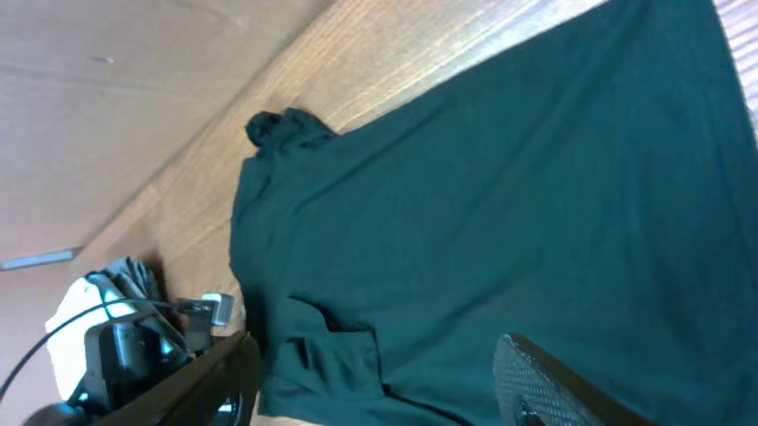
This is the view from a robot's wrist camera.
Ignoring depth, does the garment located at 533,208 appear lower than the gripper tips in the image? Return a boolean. False
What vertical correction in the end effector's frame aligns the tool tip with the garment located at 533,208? Down 8.2 centimeters
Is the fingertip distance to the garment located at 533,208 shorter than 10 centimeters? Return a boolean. False
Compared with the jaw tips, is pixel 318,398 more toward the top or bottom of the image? Bottom
